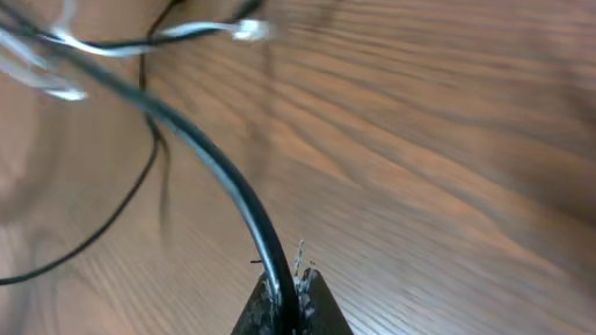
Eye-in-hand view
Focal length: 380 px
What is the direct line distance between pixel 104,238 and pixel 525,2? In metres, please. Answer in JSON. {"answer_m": 0.368}
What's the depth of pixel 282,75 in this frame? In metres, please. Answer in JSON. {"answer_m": 0.276}
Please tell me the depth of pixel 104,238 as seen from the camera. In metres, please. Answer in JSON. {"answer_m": 0.348}
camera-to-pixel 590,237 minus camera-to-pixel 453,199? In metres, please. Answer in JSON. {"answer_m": -0.033}
